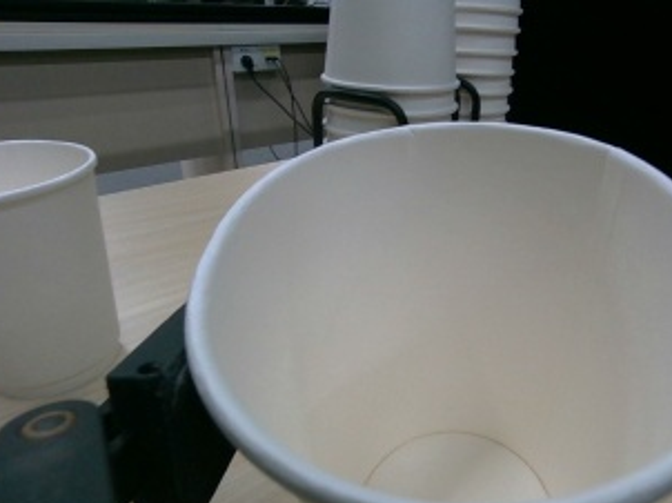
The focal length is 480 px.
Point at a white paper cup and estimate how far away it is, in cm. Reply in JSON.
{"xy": [23, 290], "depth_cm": 20.7}
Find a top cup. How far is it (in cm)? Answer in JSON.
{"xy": [390, 38], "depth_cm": 27.0}
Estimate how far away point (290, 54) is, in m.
1.692
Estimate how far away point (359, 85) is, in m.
0.281
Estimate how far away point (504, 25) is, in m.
0.345
